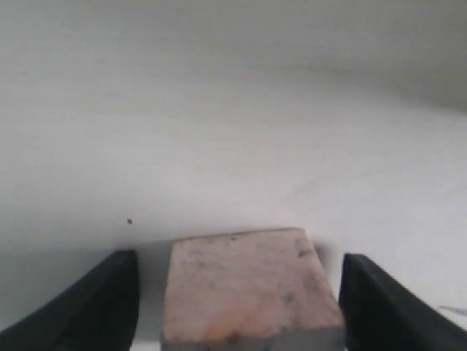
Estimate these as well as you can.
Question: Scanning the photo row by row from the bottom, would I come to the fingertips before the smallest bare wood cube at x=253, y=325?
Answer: no

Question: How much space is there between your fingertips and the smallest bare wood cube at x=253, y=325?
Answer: 3.2cm

